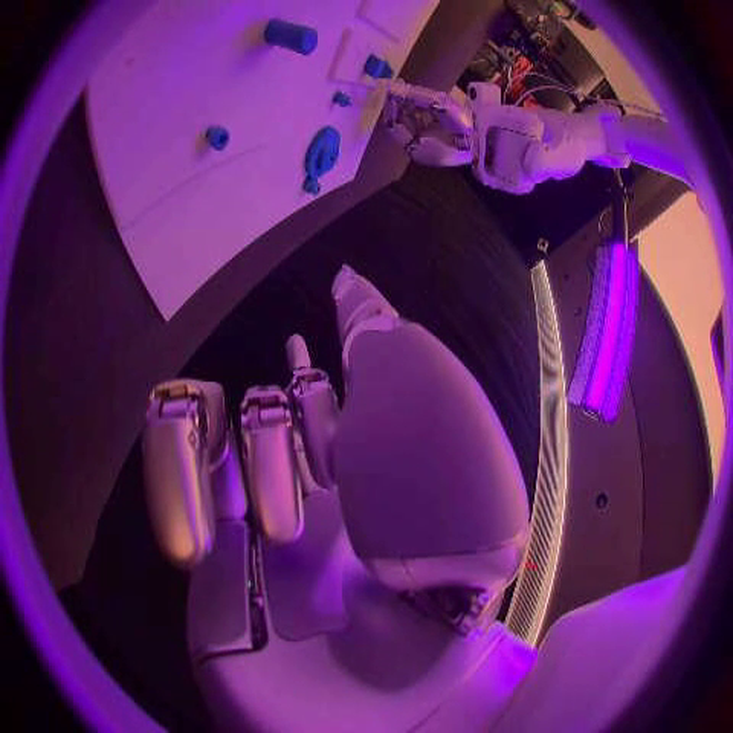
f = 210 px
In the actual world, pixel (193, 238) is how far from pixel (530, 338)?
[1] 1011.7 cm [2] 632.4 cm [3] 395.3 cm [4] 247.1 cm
4
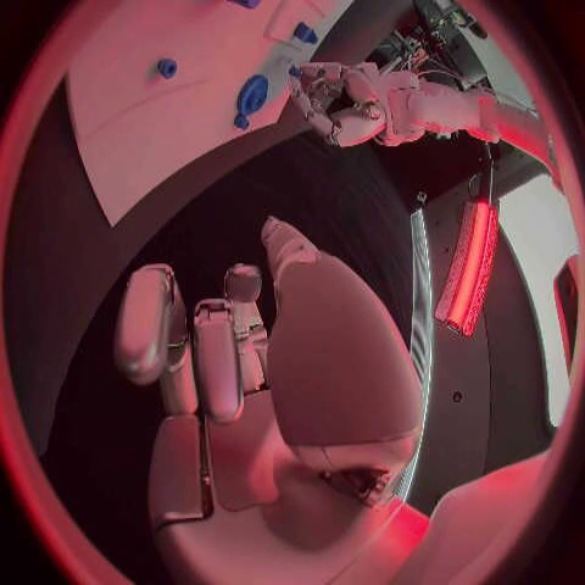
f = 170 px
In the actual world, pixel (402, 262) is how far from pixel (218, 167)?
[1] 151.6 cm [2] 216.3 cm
2
